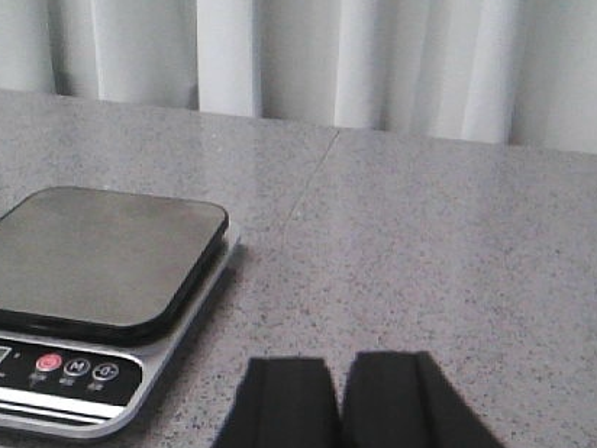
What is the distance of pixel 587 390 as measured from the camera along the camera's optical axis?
0.381 metres

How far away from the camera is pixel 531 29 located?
67.3cm

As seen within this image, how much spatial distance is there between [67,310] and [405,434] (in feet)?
1.022

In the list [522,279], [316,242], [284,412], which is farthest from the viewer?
[316,242]

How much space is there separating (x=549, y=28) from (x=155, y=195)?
15.82 inches

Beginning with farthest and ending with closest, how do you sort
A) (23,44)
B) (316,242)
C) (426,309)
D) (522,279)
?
(23,44)
(316,242)
(522,279)
(426,309)

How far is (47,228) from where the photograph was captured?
445 millimetres

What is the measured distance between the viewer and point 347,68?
2.348ft

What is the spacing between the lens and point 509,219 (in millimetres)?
555

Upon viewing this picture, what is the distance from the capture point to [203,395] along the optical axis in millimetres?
371

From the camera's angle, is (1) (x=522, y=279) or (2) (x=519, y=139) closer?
(1) (x=522, y=279)

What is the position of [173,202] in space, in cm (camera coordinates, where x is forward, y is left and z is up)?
(47.9, 8.4, 1.5)

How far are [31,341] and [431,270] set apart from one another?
0.836 feet

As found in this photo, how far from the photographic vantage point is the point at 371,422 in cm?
9.3

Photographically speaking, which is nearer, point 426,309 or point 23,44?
point 426,309

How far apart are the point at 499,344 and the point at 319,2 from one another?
1.412 ft

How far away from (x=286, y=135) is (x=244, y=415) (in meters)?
0.615

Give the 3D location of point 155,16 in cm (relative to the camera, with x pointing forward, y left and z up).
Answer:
(76.0, 15.1, 21.9)

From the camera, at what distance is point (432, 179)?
618 millimetres

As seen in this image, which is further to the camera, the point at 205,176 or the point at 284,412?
the point at 205,176

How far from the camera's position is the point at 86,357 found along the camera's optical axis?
36.1cm

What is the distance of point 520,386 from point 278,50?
0.472 meters

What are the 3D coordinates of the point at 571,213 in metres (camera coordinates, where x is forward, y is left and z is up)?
(0.566, -0.219, 0.008)
